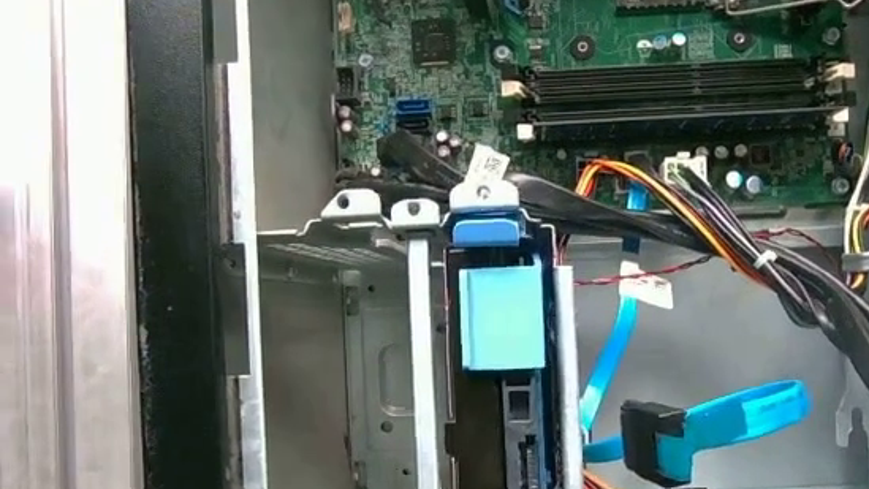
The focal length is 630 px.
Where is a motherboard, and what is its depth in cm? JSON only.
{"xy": [557, 35], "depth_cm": 30.1}
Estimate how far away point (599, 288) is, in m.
0.316
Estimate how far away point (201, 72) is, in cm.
14.5
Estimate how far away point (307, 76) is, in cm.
26.4
